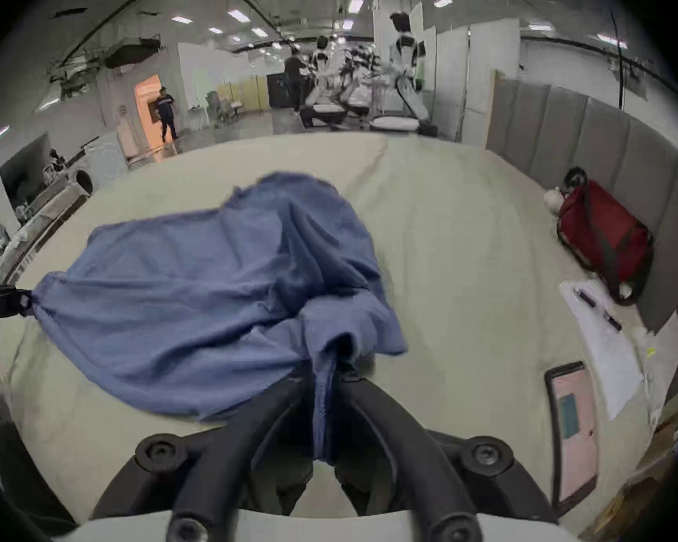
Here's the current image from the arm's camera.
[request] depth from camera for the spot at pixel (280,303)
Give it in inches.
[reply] 7.2 in
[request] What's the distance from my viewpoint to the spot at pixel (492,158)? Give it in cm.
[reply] 62.8 cm
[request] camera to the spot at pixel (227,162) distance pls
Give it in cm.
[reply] 56.2 cm
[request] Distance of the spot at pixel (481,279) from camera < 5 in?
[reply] no
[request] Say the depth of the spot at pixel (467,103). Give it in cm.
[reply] 205.2 cm
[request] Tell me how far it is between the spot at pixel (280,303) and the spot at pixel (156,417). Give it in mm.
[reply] 164 mm
